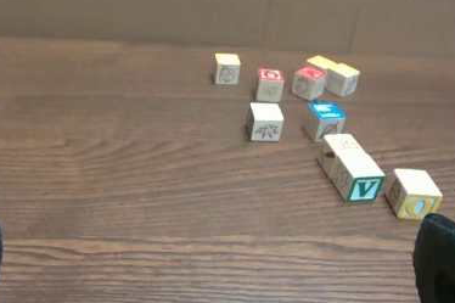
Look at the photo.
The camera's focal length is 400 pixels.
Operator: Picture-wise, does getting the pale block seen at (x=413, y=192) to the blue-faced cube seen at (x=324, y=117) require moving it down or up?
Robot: up
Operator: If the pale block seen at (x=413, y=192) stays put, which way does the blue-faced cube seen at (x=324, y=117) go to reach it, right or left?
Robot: right
